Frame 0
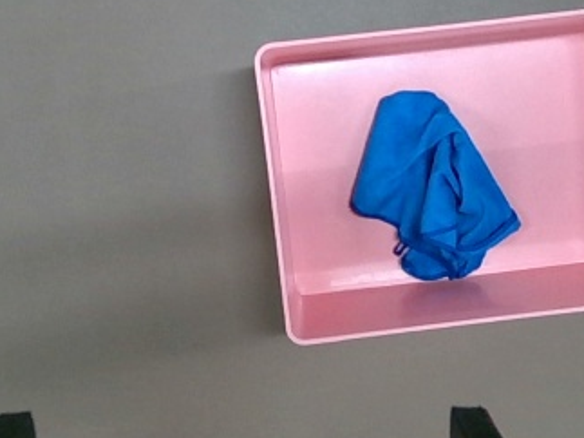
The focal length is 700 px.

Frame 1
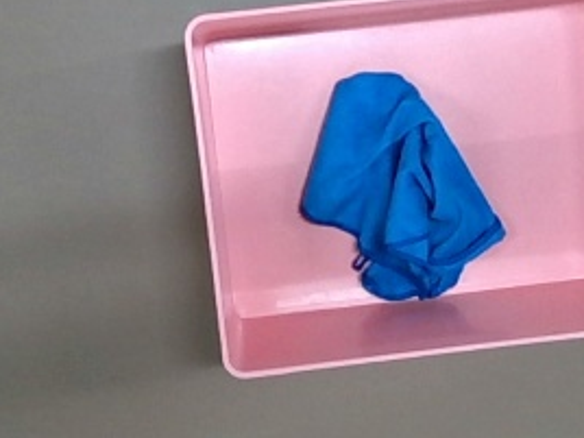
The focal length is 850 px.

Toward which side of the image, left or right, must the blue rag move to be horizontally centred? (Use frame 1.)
Left.
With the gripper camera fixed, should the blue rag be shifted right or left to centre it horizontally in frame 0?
Left.
